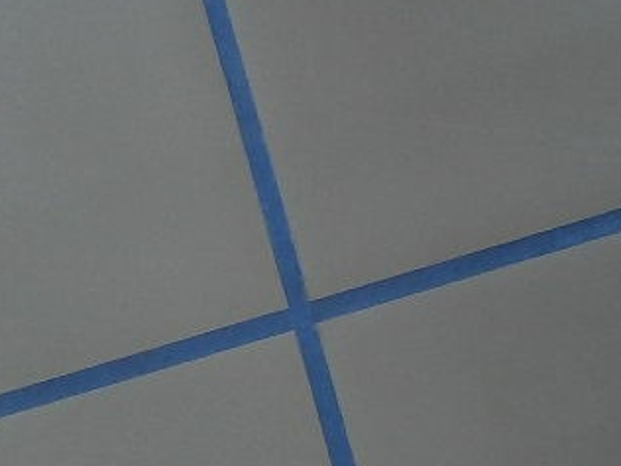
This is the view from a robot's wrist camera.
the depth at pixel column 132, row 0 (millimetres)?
422 millimetres
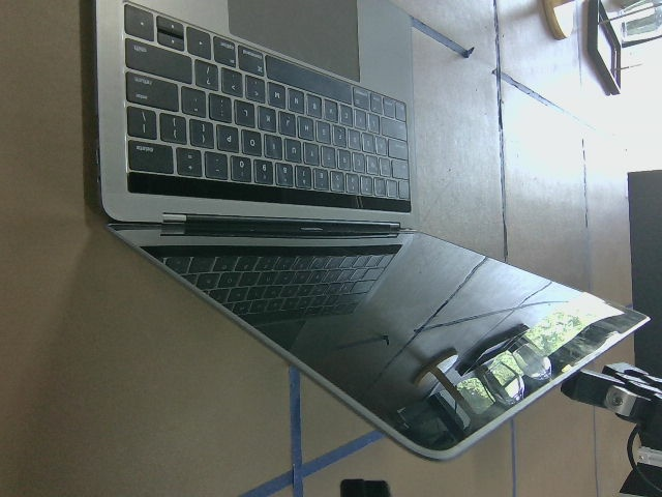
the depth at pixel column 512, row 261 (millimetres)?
667 millimetres
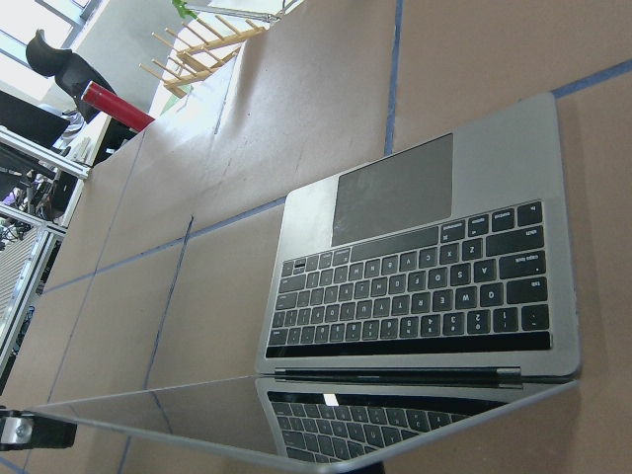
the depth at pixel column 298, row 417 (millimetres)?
229 millimetres
